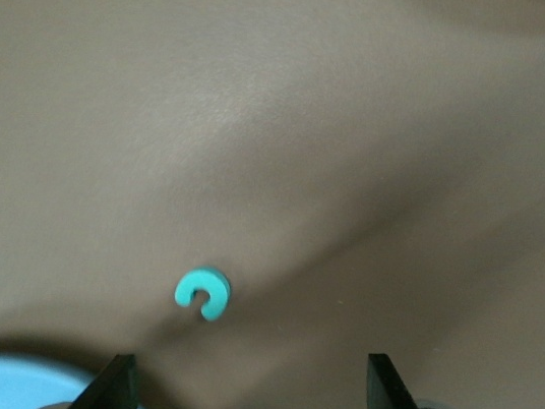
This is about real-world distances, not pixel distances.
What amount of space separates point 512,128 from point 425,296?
88 millimetres

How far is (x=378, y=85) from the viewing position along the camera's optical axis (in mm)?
177

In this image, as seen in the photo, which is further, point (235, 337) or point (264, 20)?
point (235, 337)

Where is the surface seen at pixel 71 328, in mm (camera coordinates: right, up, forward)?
(-101, -62, 196)

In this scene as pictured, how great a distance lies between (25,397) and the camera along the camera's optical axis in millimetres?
192

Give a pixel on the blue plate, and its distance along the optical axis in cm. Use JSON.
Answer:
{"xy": [0, 398], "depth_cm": 19.3}

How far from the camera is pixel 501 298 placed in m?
0.190

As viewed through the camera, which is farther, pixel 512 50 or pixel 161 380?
pixel 161 380

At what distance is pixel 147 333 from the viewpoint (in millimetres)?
196

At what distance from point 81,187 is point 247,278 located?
0.294ft

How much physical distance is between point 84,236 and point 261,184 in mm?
89

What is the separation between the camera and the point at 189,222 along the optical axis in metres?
0.188

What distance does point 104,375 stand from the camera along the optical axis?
130mm

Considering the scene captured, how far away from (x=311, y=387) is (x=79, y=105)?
177mm

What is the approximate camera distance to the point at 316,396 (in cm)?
20.0

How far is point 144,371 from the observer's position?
0.652ft

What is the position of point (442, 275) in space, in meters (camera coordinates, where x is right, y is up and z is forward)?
(0.083, -0.034, 0.189)
